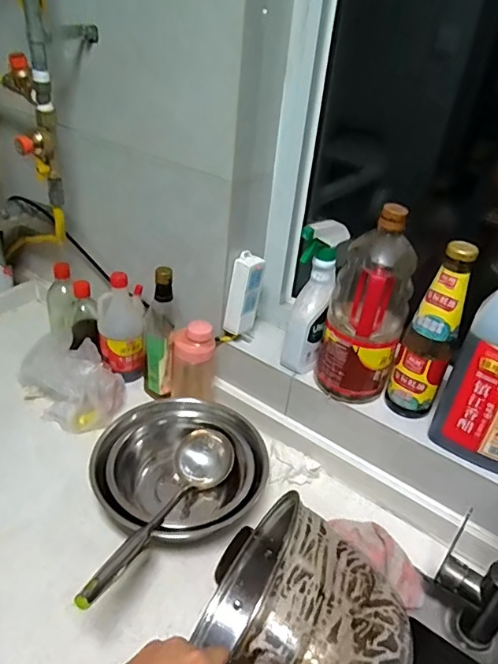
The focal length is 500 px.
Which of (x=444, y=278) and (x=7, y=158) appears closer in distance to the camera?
(x=444, y=278)

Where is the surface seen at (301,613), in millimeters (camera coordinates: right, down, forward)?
(42, 224, 396)

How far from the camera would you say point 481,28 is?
205.4cm

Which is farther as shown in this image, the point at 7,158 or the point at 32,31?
the point at 7,158

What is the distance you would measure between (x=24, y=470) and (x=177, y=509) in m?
0.246

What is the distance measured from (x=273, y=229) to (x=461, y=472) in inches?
18.45

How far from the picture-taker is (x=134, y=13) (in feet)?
2.440

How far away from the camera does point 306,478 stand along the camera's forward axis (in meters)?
0.798

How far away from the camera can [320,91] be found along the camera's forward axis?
72.1 cm

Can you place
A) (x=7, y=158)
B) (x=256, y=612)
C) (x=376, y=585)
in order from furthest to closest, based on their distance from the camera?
1. (x=7, y=158)
2. (x=376, y=585)
3. (x=256, y=612)

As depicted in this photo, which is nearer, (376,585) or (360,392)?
(376,585)

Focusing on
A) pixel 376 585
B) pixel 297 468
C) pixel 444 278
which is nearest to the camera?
pixel 376 585

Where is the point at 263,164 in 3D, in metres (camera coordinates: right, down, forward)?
(0.023, -0.264, 0.784)

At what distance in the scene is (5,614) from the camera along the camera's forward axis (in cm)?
58.9

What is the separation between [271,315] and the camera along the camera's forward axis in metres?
0.904

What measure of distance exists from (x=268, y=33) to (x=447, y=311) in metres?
0.459

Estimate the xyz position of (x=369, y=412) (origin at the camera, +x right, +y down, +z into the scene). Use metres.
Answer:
(0.184, 0.122, 0.761)

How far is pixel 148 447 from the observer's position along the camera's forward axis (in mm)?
786

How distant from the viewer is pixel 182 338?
79.5cm

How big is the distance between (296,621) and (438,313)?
0.426 meters

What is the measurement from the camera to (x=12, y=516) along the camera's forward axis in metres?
0.709

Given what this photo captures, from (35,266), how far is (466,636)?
1.060 meters

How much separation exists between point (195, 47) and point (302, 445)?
0.627m
